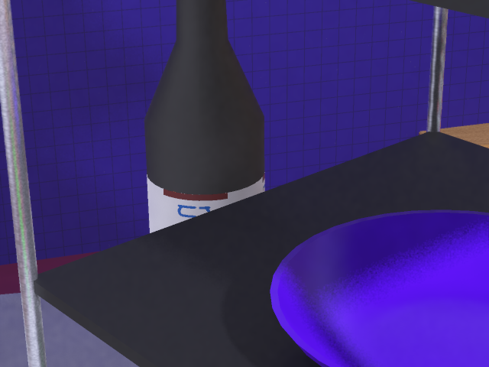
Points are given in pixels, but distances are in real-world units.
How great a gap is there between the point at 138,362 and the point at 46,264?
255.7 centimetres

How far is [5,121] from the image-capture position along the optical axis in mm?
463

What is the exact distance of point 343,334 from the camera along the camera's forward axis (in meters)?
0.437

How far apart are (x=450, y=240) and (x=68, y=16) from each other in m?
2.360

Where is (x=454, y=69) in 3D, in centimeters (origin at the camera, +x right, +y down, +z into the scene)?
(61.0, -32.9, 311.9)

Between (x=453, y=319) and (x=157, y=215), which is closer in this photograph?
(x=453, y=319)

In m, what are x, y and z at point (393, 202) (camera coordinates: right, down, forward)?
(0.079, 0.010, 0.569)

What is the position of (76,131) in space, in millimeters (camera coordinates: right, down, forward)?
(-445, -139, 2861)

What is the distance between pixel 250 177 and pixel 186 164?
43 mm

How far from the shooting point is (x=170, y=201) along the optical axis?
0.670 metres

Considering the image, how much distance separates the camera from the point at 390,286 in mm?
471

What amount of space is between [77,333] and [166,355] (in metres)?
0.378

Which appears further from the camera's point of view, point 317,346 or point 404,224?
point 404,224

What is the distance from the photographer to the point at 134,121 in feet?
9.506

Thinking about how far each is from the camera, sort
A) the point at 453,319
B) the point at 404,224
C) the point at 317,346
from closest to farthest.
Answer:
the point at 317,346 < the point at 453,319 < the point at 404,224

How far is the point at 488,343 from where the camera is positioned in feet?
1.422

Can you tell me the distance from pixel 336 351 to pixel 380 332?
1.14 inches

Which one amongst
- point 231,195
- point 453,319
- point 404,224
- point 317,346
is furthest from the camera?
point 231,195

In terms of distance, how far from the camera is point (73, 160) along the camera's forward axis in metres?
2.890

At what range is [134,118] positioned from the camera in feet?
9.495

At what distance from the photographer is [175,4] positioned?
2806 millimetres

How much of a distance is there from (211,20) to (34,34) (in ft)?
7.118

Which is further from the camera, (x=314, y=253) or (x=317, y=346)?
(x=314, y=253)
